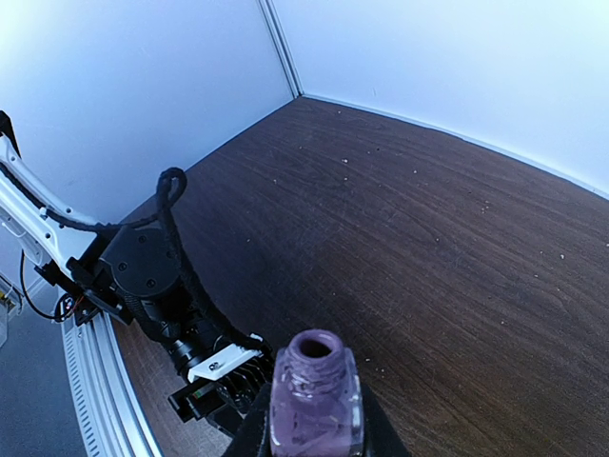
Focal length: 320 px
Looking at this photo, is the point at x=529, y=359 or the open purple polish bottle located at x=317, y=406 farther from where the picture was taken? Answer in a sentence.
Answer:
When the point at x=529, y=359 and the open purple polish bottle located at x=317, y=406 are compared by camera distance, the farther is the point at x=529, y=359.
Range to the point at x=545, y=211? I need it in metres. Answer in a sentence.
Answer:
Seen from the camera, the point at x=545, y=211 lies at a depth of 0.393 m.
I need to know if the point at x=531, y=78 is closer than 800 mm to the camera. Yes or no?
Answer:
Yes
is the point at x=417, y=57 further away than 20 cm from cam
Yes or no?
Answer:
Yes
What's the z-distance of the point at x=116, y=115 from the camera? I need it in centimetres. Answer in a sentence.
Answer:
The distance from the camera to the point at x=116, y=115 is 65.6 cm.
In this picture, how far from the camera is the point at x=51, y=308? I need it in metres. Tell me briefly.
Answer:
The point at x=51, y=308 sits 0.560 m from the camera.
